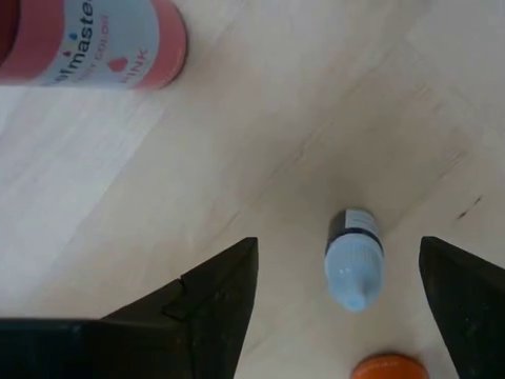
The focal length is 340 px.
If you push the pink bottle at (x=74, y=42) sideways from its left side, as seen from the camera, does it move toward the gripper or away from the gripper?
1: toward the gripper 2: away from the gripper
1
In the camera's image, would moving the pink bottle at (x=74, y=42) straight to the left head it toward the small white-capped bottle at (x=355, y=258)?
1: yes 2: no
2
